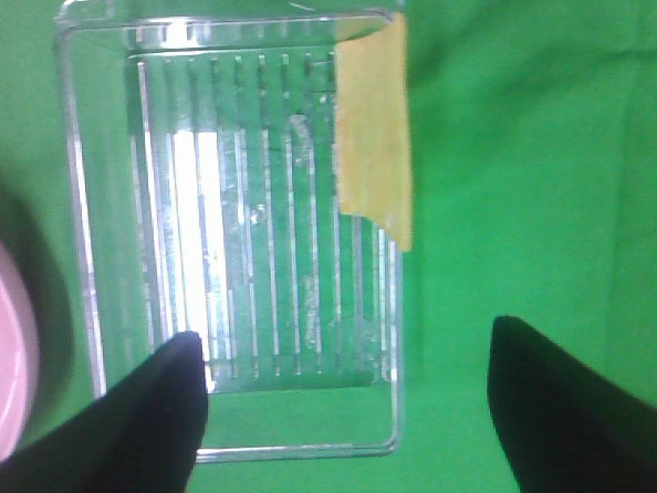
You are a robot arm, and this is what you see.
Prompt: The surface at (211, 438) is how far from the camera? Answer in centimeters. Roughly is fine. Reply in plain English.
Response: The z-distance from the camera to the surface at (211, 438) is 30 cm.

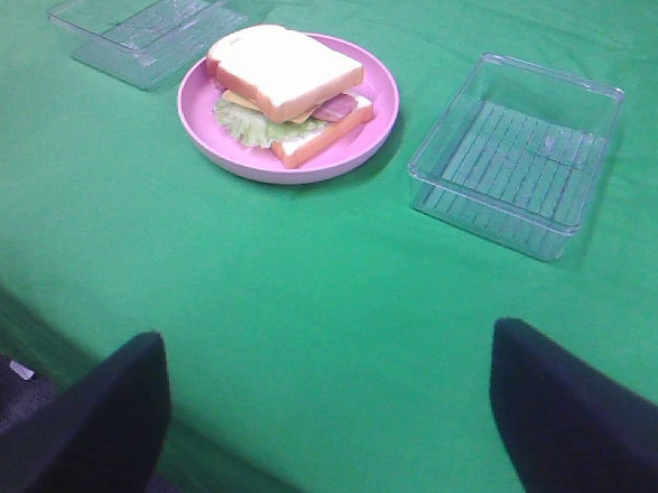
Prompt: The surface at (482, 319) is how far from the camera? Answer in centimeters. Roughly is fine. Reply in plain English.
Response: The z-distance from the camera to the surface at (482, 319) is 41 cm.

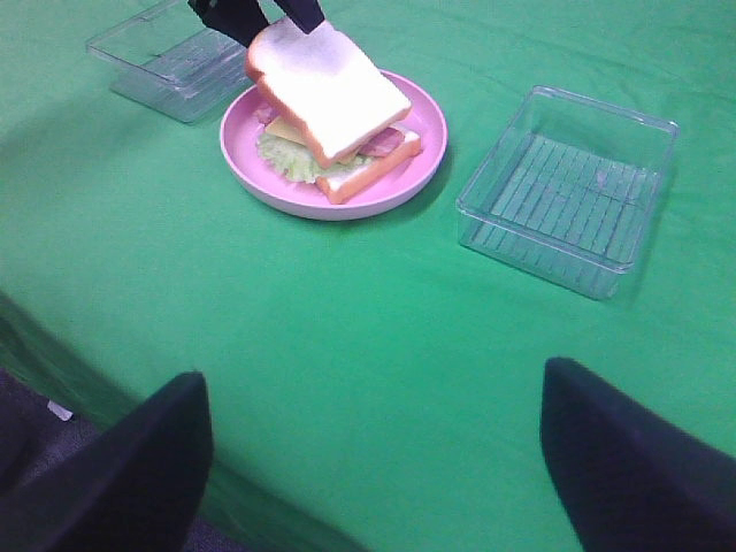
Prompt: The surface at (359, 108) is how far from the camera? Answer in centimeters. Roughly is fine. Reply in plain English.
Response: The z-distance from the camera to the surface at (359, 108) is 50 cm.

